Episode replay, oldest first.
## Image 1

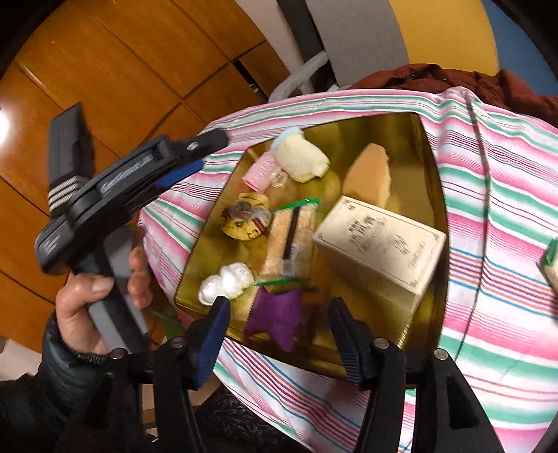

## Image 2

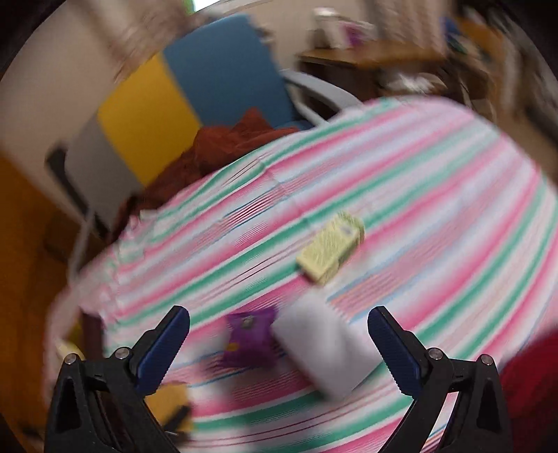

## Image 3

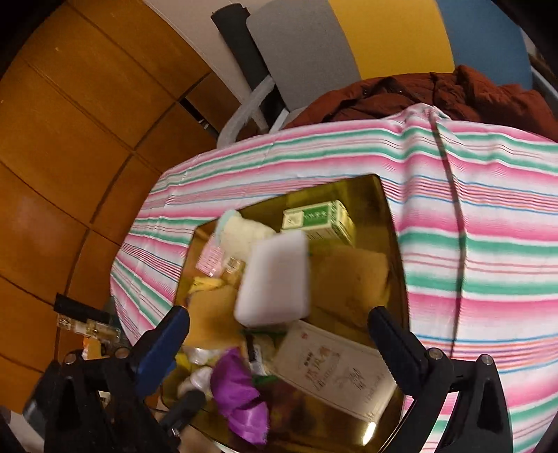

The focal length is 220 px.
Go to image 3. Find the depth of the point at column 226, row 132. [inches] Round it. Approximately 25 inches
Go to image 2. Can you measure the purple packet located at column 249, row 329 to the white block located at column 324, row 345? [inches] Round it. Approximately 3 inches
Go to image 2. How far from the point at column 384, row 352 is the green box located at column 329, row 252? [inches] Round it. Approximately 5 inches
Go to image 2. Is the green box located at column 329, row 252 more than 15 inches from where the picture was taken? No
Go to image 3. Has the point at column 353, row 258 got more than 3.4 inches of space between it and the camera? Yes
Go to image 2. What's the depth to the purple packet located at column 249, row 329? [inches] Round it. Approximately 7 inches
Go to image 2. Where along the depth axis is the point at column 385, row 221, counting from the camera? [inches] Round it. Approximately 9 inches
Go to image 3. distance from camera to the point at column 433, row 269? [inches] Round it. Approximately 7 inches
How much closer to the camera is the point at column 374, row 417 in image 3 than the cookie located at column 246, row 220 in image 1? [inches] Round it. 6 inches
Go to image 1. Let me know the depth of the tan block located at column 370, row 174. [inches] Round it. Approximately 6 inches
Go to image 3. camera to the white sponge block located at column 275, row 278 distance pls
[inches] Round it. Approximately 7 inches
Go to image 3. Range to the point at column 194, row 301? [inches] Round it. Approximately 9 inches
